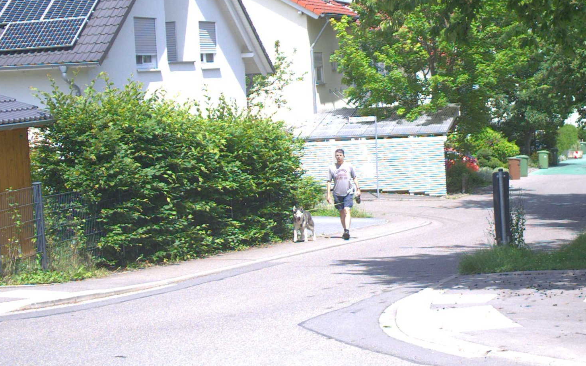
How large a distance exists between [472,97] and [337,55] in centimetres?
552

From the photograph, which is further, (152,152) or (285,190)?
(285,190)

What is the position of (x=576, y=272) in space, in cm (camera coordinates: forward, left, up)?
(1554, -324, -102)

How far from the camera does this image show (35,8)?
29143 millimetres

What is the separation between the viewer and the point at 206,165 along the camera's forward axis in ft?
69.9

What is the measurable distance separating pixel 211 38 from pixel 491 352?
25.5 m

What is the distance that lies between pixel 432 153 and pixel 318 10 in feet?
24.6

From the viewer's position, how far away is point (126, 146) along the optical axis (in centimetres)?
1901

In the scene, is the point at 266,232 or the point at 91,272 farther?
the point at 266,232

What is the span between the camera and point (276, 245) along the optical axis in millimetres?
24813

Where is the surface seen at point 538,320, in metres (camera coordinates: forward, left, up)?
(11.33, -2.04, -1.14)

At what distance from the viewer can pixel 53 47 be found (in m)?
27.8

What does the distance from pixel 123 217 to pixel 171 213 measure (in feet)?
4.70

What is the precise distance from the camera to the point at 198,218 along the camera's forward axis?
20893mm

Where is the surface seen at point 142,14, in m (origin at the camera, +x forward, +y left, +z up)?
(30.01, 3.32, 3.68)

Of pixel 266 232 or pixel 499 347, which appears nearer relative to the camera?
pixel 499 347

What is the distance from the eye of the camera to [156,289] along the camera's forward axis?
1602cm

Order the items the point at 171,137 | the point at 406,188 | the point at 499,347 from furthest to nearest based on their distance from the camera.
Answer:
the point at 406,188 → the point at 171,137 → the point at 499,347

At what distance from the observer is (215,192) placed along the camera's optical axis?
73.8 feet

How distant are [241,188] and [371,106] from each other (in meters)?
28.4

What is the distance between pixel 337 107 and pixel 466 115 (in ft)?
20.4

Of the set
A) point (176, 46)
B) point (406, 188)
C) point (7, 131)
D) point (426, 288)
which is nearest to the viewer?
point (426, 288)

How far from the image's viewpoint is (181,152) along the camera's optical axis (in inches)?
810
